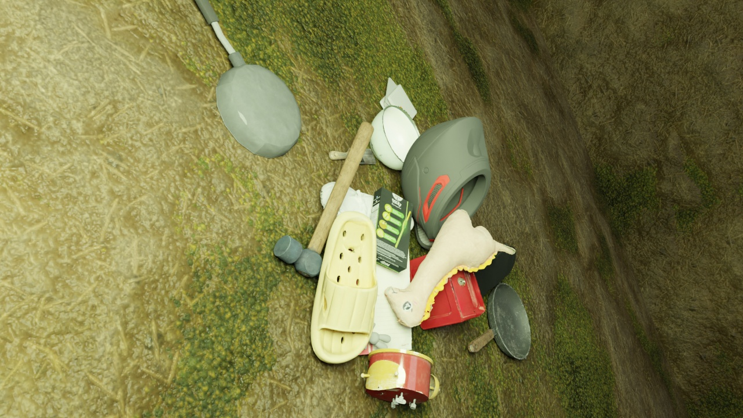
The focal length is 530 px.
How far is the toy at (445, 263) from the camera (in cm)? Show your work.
Endpoints: (389, 305), (488, 231)
Physical size ≈ 23.9 cm
Size in the image = √((488 - 389)² + (305 - 231)²) = 124 px
Depth = focal length × physical size / size in the image = 530 × 23.9 / 124 = 102.2 cm
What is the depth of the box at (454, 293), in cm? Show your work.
Endpoints: (425, 255), (440, 326)
Physical size ≈ 15.7 cm
Size in the image = √((440 - 425)² + (326 - 255)²) = 73 px
Depth = focal length × physical size / size in the image = 530 × 15.7 / 73 = 114.0 cm
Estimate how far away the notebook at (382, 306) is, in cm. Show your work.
Endpoints: (407, 257), (410, 350)
Physical size ≈ 17.4 cm
Size in the image = √((410 - 407)² + (350 - 257)²) = 93 px
Depth = focal length × physical size / size in the image = 530 × 17.4 / 93 = 99.2 cm
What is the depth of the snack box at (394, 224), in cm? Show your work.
Endpoints: (391, 192), (391, 270)
Physical size ≈ 14.9 cm
Size in the image = 270 - 192 = 78 px
Depth = focal length × physical size / size in the image = 530 × 14.9 / 78 = 101.2 cm
